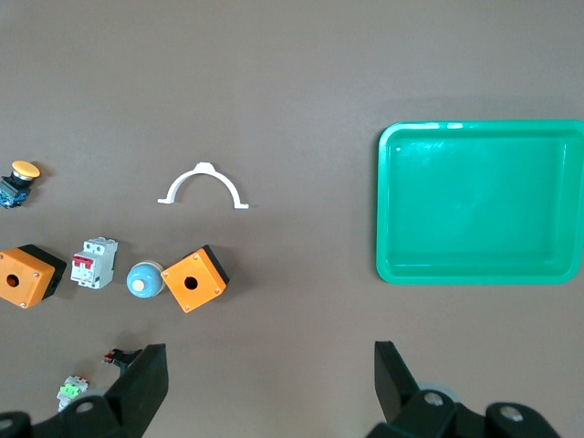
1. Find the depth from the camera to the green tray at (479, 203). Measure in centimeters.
about 58.5 centimeters
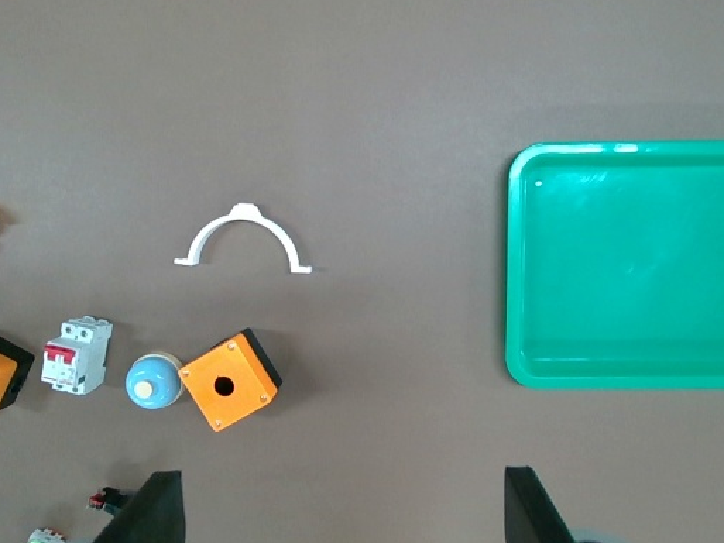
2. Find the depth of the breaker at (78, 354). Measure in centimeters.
about 57.9 centimeters
